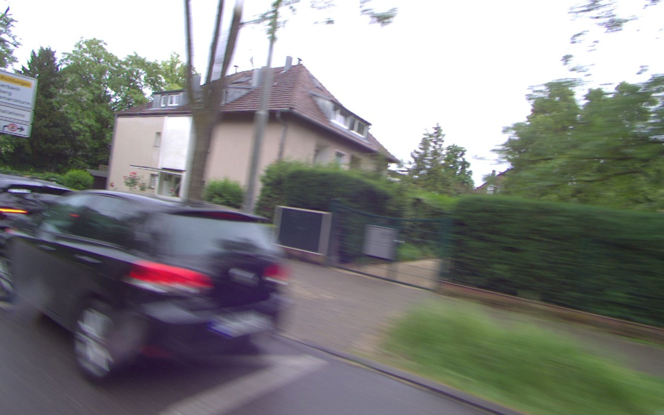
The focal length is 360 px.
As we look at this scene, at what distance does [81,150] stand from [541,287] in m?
40.7

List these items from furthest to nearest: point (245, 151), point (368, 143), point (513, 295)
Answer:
point (368, 143) > point (245, 151) > point (513, 295)

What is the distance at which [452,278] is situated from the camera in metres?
7.87

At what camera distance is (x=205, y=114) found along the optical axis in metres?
7.26

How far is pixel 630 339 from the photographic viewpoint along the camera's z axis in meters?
6.01

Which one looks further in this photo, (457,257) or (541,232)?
(457,257)

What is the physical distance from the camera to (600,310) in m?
6.59

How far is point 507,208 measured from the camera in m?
7.33

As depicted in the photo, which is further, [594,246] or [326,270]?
[326,270]

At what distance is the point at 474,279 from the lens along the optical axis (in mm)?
7640

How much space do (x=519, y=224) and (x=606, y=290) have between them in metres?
1.80

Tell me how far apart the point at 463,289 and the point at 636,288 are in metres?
2.88

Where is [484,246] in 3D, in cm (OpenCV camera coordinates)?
(316, 77, 750)

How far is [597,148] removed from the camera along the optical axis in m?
7.96

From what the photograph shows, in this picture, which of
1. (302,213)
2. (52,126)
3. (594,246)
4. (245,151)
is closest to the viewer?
(594,246)

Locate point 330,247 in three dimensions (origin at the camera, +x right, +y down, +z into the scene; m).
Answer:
(-0.04, 1.00, 9.47)

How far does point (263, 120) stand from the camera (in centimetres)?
1066

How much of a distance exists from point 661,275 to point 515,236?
229cm

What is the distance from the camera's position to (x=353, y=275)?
28.9 ft

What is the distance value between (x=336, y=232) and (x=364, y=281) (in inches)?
75.6

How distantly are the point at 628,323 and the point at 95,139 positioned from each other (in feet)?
143

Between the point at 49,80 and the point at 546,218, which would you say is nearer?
the point at 546,218

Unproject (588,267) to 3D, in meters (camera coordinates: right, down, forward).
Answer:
(4.66, 1.05, 6.55)
